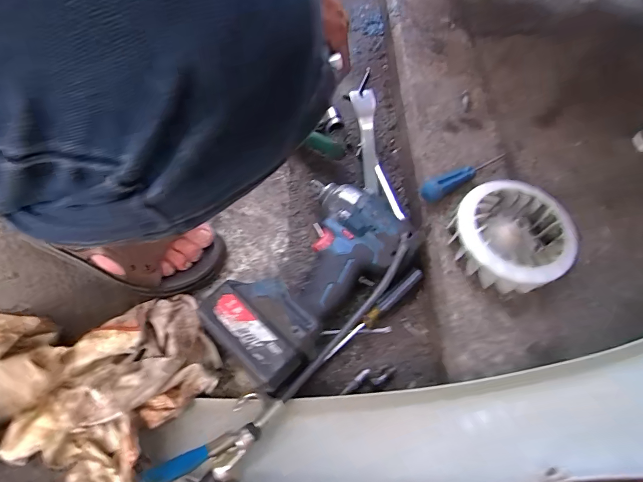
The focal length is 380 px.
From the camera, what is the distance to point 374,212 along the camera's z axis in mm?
462

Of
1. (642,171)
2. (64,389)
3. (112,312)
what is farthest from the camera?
(642,171)

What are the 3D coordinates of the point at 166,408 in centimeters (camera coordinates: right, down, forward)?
(-15.5, 16.7, 37.4)

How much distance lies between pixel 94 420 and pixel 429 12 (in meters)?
0.715

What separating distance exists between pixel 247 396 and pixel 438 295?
9.07 inches

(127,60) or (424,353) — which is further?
(424,353)

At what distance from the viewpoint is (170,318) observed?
16.17 inches

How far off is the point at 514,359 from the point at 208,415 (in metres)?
0.318

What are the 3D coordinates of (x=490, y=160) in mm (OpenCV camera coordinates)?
(216, -104, 515)

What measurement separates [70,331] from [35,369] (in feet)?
0.217

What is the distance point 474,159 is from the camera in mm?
519

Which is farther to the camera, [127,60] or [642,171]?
[642,171]

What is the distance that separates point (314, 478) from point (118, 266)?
0.989ft

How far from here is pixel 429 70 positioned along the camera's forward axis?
1.878 feet

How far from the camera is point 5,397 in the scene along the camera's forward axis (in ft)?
1.151

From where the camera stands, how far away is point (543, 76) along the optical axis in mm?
810

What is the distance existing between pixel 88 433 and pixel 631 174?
810 millimetres

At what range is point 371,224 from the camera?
45.2 cm

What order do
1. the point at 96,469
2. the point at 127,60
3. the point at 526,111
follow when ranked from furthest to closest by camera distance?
the point at 526,111 → the point at 96,469 → the point at 127,60

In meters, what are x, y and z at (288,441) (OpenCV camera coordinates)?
(-0.034, 0.197, 0.377)

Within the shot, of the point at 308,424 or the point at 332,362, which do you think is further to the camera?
the point at 332,362

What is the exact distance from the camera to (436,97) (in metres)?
0.563

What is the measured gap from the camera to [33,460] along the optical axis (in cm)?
36.5
